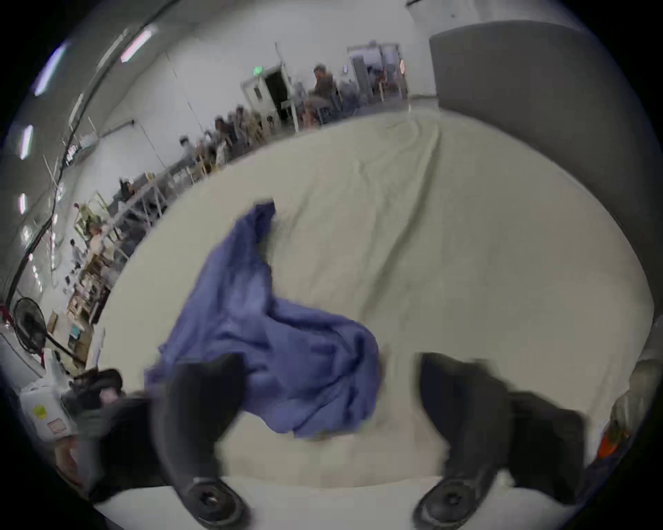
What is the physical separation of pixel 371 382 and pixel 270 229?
33.0 cm

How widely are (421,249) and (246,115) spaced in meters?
5.851

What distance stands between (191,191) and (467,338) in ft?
5.067

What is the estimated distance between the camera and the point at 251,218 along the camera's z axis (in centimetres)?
31.5

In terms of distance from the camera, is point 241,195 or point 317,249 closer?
point 317,249

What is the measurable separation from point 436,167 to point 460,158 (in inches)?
3.92

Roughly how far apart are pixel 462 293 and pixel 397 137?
23.86 inches

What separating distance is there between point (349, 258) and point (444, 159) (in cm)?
37.6

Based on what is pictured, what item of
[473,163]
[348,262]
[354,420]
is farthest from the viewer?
[473,163]

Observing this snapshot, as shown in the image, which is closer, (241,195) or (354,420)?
(354,420)

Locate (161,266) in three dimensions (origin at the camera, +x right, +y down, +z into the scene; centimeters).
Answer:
(-55.0, 0.5, 48.1)

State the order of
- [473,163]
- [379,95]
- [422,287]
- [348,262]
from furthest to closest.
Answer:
[379,95] > [473,163] > [348,262] > [422,287]

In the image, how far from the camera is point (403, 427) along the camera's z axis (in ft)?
0.419

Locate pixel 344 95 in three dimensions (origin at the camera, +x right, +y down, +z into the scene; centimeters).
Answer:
(35.8, -467.9, 406.2)

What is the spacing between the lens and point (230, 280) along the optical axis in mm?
268

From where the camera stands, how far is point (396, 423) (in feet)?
0.433

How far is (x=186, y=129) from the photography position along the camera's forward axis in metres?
4.625

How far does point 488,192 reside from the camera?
0.910 feet

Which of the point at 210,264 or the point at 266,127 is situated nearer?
the point at 210,264

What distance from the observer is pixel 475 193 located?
0.284 m

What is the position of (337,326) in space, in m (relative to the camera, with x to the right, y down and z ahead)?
(0.006, 0.053, 0.164)

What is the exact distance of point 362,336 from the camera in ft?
0.499

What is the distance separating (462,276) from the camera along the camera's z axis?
0.202 metres
